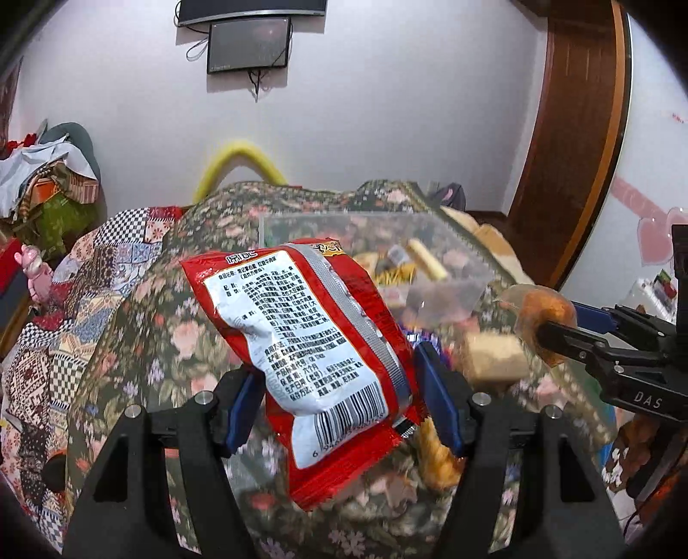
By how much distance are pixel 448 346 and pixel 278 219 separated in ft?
0.829

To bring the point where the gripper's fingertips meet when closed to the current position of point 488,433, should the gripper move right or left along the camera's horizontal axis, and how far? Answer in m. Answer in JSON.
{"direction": "right", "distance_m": 0.040}

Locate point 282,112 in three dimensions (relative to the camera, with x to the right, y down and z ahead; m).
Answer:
(-0.323, -0.850, 1.143)

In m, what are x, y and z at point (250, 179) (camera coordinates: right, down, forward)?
(-0.523, -0.539, 1.318)

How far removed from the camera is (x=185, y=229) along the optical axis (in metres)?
0.466

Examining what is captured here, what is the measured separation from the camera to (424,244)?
1.298ft

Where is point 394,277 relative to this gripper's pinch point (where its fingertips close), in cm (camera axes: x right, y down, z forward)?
(5.9, -3.5, 18.3)

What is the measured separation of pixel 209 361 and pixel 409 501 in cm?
22.6

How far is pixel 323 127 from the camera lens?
126.0cm

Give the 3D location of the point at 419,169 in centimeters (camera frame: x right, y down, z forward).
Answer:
(48.5, -71.3, 159.0)

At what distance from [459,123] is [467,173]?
405mm

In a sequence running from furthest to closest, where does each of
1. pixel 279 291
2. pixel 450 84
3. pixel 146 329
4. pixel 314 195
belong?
pixel 450 84, pixel 314 195, pixel 146 329, pixel 279 291

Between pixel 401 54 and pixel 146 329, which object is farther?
pixel 401 54

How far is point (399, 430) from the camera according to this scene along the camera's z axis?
0.096m

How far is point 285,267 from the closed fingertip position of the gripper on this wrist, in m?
0.051

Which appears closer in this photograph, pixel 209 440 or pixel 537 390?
pixel 209 440

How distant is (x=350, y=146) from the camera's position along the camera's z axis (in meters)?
1.375

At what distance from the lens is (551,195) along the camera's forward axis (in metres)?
1.486

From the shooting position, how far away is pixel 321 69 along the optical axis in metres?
1.036

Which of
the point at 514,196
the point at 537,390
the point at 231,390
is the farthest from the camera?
the point at 514,196

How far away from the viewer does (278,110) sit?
3.705ft

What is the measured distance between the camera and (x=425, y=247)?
0.393 meters

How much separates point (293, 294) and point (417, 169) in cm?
172.1

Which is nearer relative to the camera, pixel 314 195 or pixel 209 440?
pixel 209 440

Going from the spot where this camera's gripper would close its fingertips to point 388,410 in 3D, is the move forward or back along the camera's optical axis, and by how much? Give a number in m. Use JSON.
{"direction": "back", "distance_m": 0.040}

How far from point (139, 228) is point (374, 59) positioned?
53.80 inches

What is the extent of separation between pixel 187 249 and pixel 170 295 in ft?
0.486
